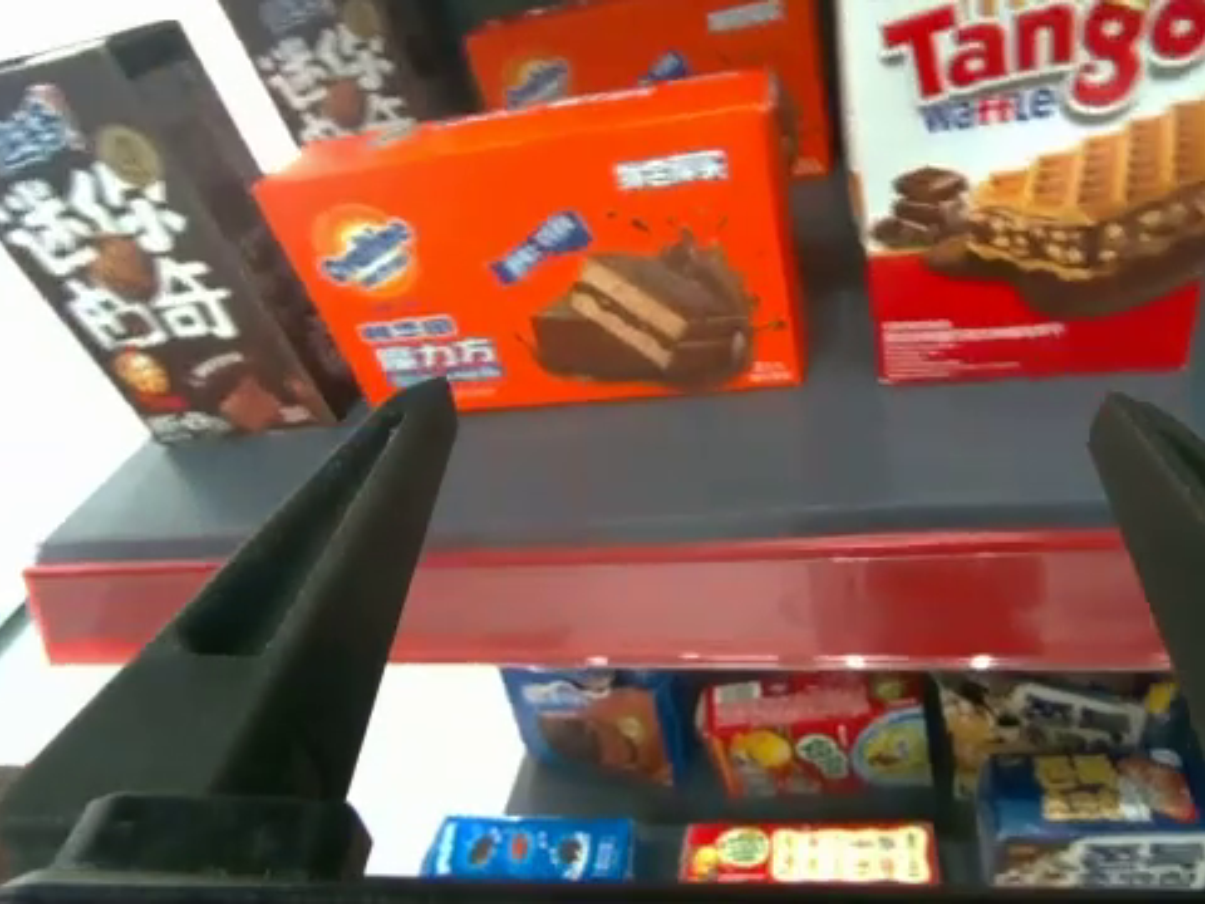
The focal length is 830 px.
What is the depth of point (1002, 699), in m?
0.507
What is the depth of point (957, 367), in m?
0.277
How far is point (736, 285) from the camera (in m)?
0.272
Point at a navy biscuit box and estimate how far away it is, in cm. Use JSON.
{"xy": [598, 716], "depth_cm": 63.0}
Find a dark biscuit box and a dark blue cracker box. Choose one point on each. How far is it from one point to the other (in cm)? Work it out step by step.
Dark biscuit box: at (81, 136), depth ≈ 26.8 cm
Dark blue cracker box: at (538, 850), depth ≈ 53.0 cm
Difference in the image plane ≈ 37.1 cm
Depth difference = 53.0 - 26.8 = 26.2 cm
Total distance = √(difference in the image plane² + depth difference²) = √(37.1² + 26.2²) = 45.4 cm
